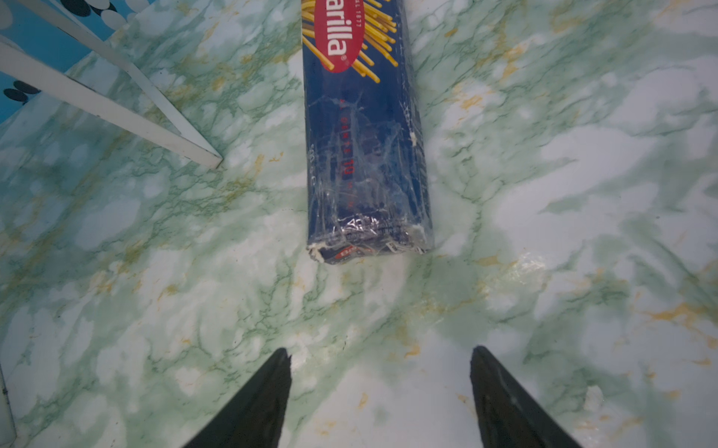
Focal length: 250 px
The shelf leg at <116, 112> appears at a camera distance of 14.6 cm.
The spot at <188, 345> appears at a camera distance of 18.2 cm.
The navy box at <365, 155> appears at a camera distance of 12.7 cm.
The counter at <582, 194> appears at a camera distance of 13.3 cm.
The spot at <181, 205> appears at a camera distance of 21.5 cm.
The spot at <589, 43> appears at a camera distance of 14.9 cm.
